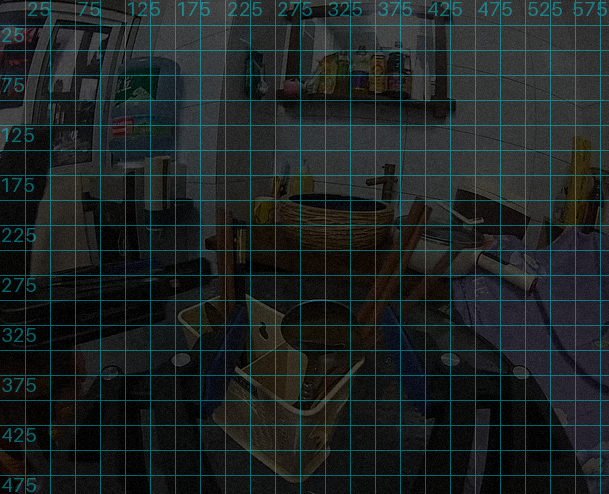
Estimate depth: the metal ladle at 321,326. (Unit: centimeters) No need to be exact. around 15 cm
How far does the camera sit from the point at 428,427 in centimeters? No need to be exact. around 24 cm
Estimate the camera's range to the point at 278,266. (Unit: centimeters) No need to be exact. around 78 cm
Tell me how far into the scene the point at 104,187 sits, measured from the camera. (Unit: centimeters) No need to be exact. around 71 cm
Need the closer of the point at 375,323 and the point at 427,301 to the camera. the point at 375,323
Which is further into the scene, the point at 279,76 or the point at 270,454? the point at 279,76
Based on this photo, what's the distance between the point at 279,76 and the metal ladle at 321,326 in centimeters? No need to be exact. around 125 cm
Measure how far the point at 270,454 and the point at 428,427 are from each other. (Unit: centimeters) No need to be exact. around 20 cm
